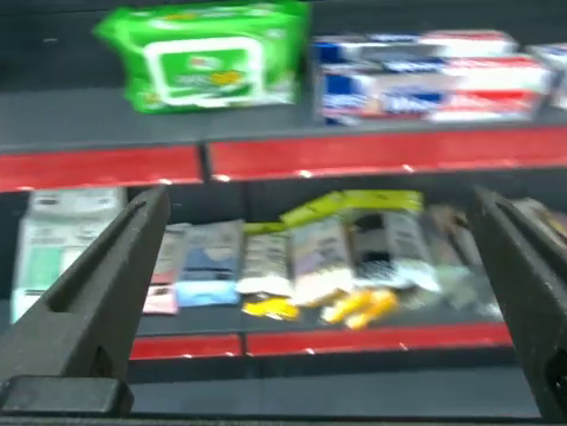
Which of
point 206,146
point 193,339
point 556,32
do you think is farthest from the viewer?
point 193,339

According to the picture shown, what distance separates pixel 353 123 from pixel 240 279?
40.8cm

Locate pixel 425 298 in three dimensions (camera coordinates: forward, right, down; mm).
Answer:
(672, 243, 147)

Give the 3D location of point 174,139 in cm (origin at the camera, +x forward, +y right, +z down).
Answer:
(41.7, -11.7, -7.9)

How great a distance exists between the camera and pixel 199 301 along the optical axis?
72.9 centimetres

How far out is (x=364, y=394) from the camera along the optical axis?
3.109ft

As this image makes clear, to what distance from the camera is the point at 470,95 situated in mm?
403

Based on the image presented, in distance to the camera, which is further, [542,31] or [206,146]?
[542,31]

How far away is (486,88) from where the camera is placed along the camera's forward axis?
0.397 m

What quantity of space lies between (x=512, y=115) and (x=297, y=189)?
1.487 ft

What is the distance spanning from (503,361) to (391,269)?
0.563 meters

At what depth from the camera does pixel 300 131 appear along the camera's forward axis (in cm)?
41.2

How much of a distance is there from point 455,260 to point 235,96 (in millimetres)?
516

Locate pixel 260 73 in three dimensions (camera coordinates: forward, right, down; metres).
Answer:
(0.425, -0.026, -0.151)

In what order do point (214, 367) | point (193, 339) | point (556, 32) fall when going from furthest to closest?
point (214, 367), point (193, 339), point (556, 32)

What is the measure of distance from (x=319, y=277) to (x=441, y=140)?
1.160 feet

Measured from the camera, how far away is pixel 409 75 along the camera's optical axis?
388 mm

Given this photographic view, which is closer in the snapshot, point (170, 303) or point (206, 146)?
point (206, 146)

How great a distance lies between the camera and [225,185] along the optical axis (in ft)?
2.617

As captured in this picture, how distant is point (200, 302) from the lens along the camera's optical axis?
73.0 centimetres

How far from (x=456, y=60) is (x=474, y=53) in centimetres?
6.0

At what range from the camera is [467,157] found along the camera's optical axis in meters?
0.418

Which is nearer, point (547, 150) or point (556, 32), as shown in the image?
point (547, 150)
